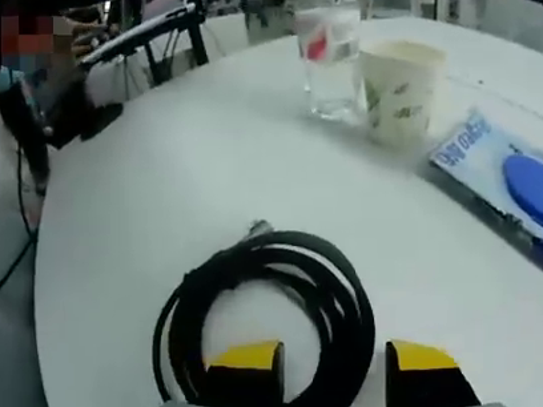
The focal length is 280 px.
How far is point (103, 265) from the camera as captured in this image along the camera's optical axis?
0.20 meters

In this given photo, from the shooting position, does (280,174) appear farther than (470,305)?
Yes

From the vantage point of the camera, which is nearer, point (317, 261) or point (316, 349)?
point (316, 349)

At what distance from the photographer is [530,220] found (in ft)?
0.41

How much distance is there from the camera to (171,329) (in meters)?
0.13

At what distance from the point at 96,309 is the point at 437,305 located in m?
0.22

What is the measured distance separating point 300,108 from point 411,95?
149 mm

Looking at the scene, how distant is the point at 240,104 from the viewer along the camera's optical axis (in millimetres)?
351

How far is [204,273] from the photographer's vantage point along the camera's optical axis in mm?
148

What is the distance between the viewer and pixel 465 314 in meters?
0.11

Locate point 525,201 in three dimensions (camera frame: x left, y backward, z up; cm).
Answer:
(-16.9, -13.4, 0.4)

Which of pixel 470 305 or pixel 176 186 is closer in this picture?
pixel 470 305

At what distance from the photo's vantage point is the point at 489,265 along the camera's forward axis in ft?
0.41

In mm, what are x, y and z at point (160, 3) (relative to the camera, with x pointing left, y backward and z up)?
(314, -544, 502)

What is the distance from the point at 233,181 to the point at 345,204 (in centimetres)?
9.5

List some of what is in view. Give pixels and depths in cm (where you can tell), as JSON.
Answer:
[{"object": "coiled black cable", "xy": [265, 331]}, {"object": "white table", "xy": [153, 185], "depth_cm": 25.8}]

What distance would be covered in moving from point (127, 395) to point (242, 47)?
2.20m

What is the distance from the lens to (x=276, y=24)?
447.7cm
